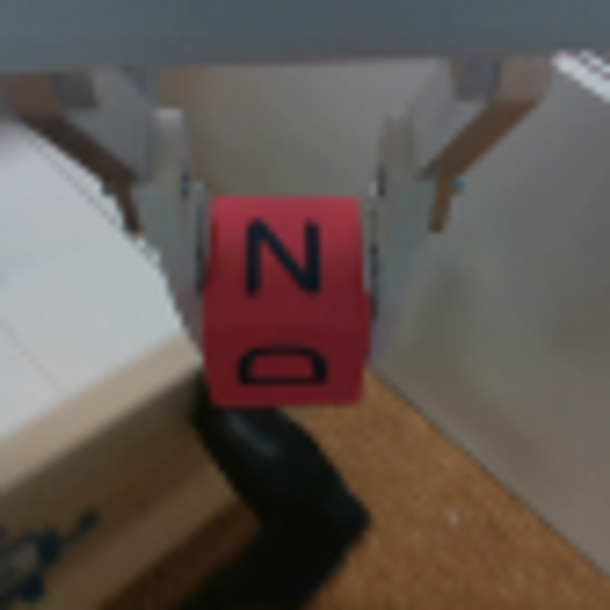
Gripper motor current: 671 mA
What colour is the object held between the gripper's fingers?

It is red.

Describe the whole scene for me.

A gripper holds a red block with dark letters on it, seen from close up. Below it is a dark, rounded object over a brown surface, with a light wooden edge and a white surface to the left. A plain greyish panel is on the right, and the picture is rather blurry.

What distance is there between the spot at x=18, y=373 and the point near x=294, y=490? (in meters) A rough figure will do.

~0.11 metres

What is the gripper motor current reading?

The gripper motor current is 671 mA.

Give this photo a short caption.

Gripper holding a lettered block

